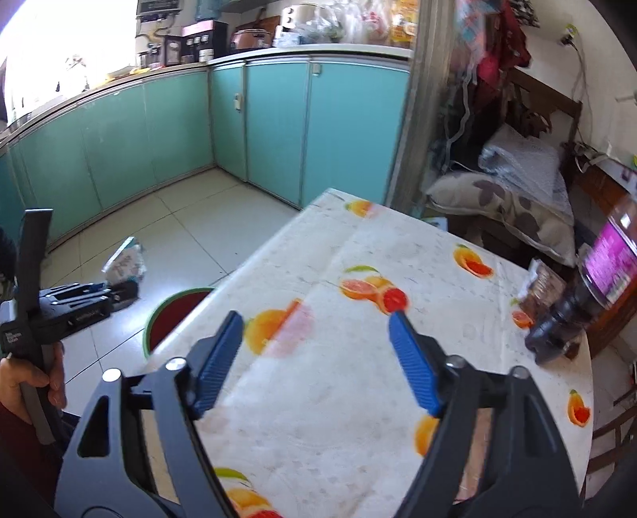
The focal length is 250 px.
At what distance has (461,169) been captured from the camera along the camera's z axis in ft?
2.005

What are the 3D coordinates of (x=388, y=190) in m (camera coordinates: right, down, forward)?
(0.161, -0.134, 0.526)

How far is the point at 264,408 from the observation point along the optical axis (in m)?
0.155

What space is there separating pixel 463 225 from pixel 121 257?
2.656 feet

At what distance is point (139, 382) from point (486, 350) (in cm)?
28.7

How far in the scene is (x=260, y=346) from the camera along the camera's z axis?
0.643 ft

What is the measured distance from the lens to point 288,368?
183 mm

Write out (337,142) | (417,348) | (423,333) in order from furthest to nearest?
(337,142), (423,333), (417,348)

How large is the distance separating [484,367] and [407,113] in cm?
44.7

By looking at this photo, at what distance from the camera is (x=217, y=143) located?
1.365 meters

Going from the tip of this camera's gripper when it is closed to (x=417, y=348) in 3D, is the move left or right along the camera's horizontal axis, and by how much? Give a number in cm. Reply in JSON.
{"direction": "right", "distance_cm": 3.4}

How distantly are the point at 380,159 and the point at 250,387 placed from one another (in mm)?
746

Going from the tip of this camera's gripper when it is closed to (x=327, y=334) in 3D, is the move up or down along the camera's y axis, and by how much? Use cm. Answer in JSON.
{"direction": "down", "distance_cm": 3.9}

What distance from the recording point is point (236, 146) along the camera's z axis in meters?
1.240

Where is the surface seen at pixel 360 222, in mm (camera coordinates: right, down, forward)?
(62, -39, 344)

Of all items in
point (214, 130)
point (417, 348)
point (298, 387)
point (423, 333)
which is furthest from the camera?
point (214, 130)

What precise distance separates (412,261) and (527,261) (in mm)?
888

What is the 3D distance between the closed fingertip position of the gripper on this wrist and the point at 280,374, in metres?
0.086

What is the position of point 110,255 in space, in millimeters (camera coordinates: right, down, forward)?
(-958, 26, 836)

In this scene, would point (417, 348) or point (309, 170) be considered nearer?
point (417, 348)

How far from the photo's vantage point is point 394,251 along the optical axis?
305 mm

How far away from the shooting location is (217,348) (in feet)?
0.264

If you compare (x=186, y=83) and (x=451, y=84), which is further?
(x=186, y=83)

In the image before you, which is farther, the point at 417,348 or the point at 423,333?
the point at 423,333

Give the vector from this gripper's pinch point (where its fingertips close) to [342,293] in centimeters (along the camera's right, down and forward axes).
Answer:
(2.5, 0.9, 11.9)

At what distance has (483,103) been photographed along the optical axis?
1.873 feet

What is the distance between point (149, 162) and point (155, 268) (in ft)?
2.485
